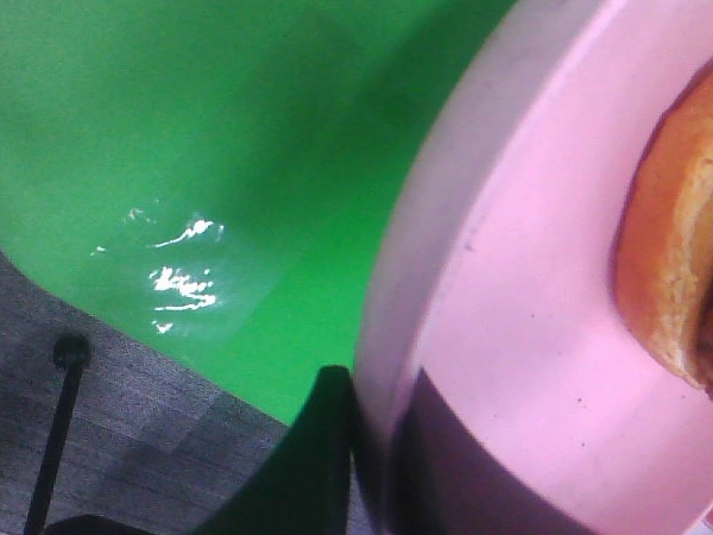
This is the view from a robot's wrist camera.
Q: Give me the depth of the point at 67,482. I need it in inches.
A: 46.7
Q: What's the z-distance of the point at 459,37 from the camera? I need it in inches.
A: 8.2
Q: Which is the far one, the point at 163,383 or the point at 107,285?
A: point at 163,383
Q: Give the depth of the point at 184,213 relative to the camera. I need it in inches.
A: 7.9
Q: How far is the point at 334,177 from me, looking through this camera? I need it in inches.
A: 8.5
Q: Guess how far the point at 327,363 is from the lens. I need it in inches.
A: 10.0
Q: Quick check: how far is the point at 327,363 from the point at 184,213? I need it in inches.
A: 3.6
